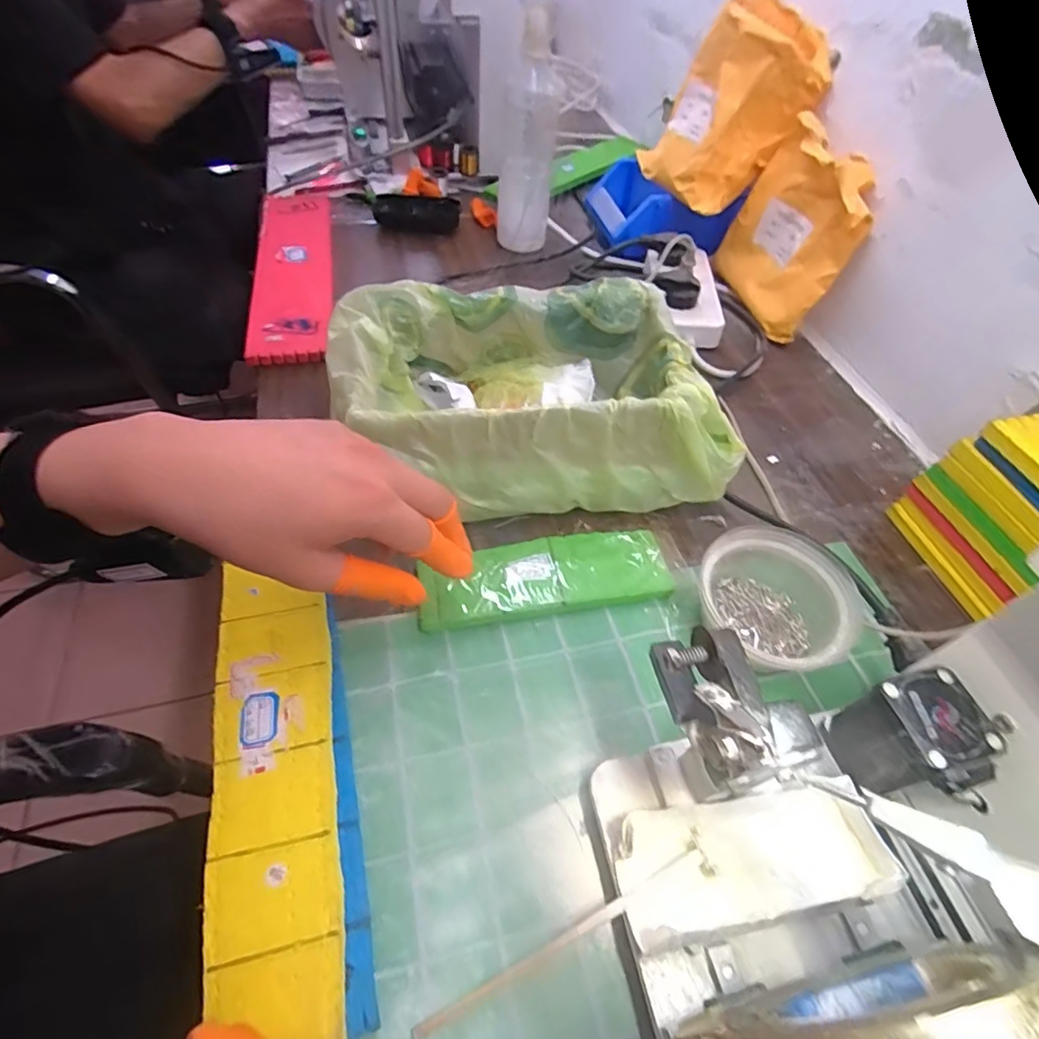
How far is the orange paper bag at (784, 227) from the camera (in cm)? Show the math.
Endpoints: (862, 155), (755, 319)
Actual size ≈ 21.2 cm
Size in the image = sqrt((862 - 755)^2 + (319 - 155)^2) = 196 px
Focal length ≈ 550 px
Depth = focal length * actual size / size in the image = 550 * 21.2 / 196 = 59.5 cm
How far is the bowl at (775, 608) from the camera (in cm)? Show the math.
Endpoints: (700, 603), (866, 603)
Actual size ≈ 11.3 cm
Size in the image = 866 - 700 = 166 px
Depth = focal length * actual size / size in the image = 550 * 11.3 / 166 = 37.4 cm
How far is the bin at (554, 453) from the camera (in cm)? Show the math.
Endpoints: (332, 413), (714, 391)
Actual size ≈ 30.7 cm
Size in the image = sqrt((714 - 332)^2 + (413 - 391)^2) = 383 px
Depth = focal length * actual size / size in the image = 550 * 30.7 / 383 = 44.1 cm
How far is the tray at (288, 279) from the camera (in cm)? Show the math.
Endpoints: (306, 194), (283, 364)
Actual size ≈ 19.7 cm
Size in the image = sqrt((306 - 283)^2 + (364 - 194)^2) = 172 px
Depth = focal length * actual size / size in the image = 550 * 19.7 / 172 = 63.0 cm
